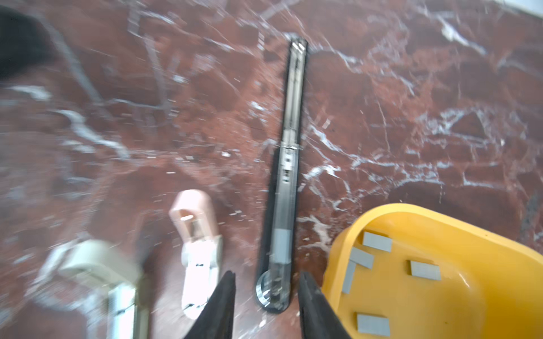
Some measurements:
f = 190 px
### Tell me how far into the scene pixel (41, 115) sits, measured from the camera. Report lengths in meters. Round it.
0.24

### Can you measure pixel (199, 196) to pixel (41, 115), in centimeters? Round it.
27

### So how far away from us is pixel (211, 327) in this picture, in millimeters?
61

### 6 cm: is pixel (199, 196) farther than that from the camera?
yes

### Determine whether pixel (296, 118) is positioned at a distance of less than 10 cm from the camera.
no

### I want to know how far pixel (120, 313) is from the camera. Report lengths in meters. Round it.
0.16

